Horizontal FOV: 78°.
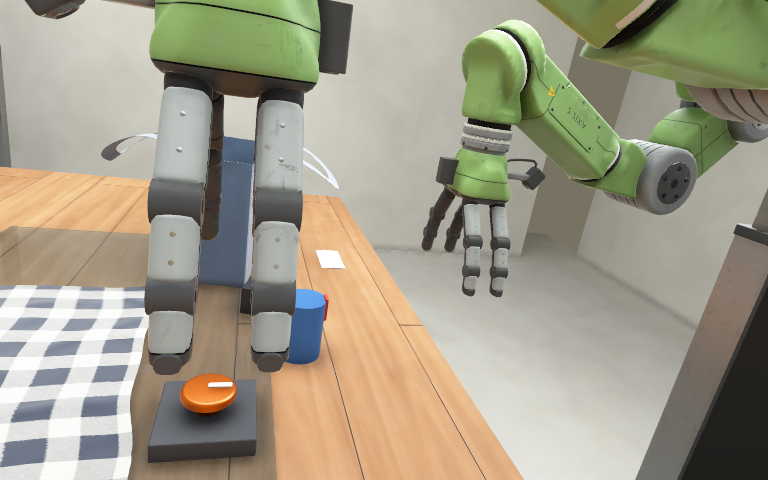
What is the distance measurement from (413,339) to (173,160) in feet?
2.047

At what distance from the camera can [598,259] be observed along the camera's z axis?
12.279ft

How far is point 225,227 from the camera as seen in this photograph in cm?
78.4

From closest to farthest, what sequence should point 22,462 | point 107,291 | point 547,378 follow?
point 22,462, point 107,291, point 547,378

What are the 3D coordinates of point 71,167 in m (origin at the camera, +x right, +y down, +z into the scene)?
(-1.804, -0.419, 2.718)

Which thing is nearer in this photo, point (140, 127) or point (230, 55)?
point (230, 55)

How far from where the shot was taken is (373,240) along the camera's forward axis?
3362 millimetres

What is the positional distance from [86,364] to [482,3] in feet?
10.158

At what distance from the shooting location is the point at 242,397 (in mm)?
527

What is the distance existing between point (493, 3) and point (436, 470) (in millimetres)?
3132

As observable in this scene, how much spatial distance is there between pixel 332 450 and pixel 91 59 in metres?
2.842

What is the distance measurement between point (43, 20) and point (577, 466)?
321.0 centimetres

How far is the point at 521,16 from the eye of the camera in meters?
3.085

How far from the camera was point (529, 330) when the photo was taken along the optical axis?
2.526 metres

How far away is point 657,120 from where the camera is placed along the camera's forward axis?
3286mm

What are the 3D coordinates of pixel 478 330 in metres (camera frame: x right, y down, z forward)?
(0.488, 0.468, 2.434)

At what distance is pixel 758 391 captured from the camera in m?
0.646

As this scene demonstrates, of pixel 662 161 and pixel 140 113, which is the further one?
pixel 140 113

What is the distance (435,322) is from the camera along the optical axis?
2.443 m

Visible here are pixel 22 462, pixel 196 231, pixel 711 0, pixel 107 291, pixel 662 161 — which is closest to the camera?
pixel 196 231

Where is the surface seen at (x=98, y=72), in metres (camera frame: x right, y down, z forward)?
(-1.573, -0.923, 2.593)

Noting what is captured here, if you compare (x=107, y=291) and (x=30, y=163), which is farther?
(x=30, y=163)

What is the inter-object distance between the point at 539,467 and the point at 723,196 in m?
2.193
